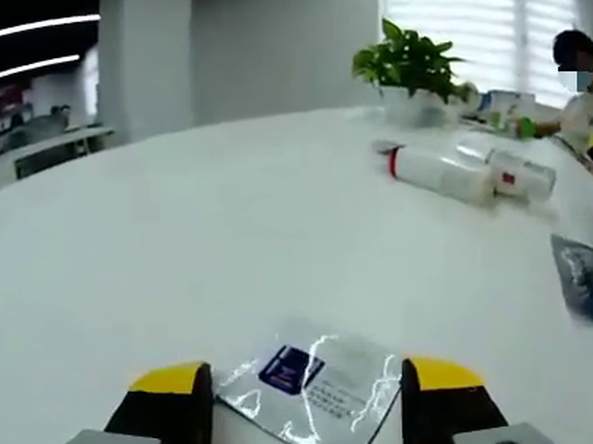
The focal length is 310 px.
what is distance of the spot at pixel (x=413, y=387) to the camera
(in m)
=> 0.085 meters
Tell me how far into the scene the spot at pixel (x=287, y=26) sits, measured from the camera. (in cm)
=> 254.4 centimeters
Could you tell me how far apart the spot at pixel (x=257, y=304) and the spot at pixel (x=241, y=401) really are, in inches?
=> 2.5 inches
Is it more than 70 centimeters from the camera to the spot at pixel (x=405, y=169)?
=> no
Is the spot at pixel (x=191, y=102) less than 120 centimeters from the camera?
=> no
